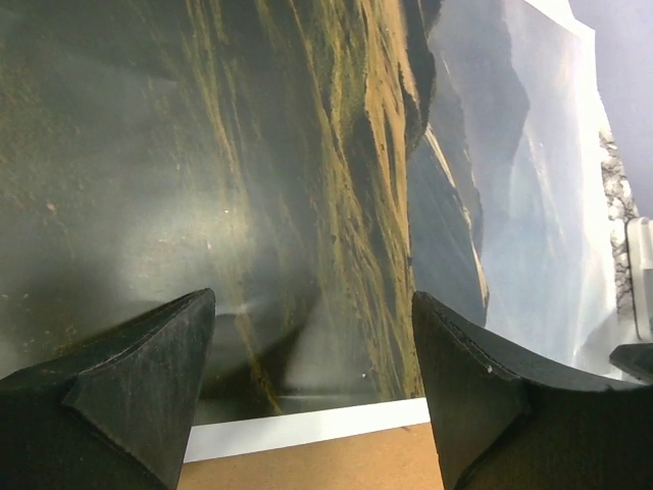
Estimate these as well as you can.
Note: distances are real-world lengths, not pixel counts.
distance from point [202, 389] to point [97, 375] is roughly eight centimetres
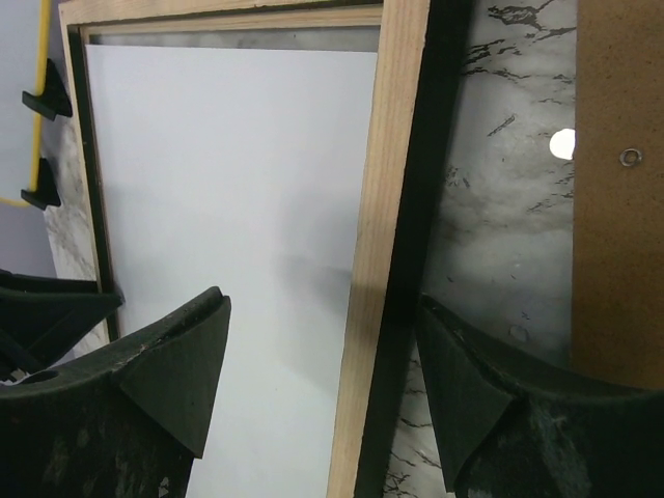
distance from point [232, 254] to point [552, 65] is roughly eighteen centimetres
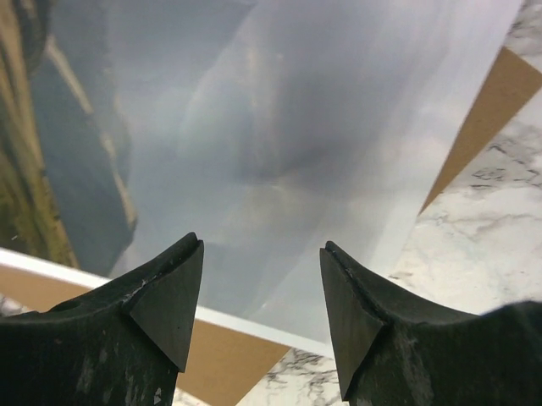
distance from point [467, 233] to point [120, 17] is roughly twenty centimetres
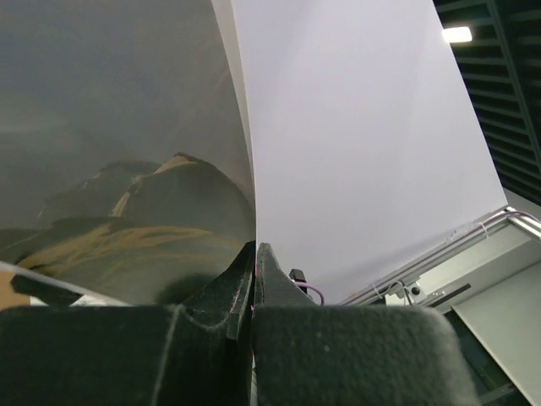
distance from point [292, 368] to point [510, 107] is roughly three hundred one centimetres
